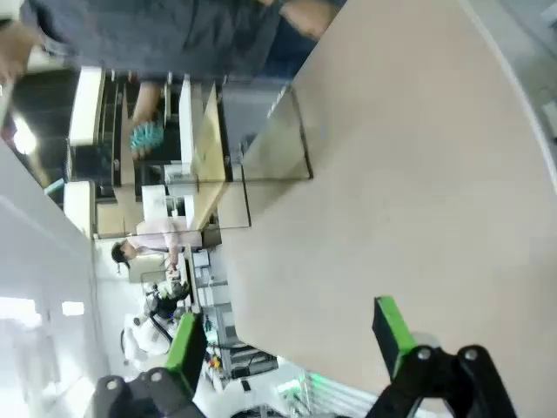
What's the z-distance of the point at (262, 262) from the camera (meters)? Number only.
0.851
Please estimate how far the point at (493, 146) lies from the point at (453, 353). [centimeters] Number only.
22.6
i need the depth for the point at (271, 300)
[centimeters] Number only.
80.8
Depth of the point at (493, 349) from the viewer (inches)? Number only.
9.6
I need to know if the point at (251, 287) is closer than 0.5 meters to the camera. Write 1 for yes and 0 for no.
0
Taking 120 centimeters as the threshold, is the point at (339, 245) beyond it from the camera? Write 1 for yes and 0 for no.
0
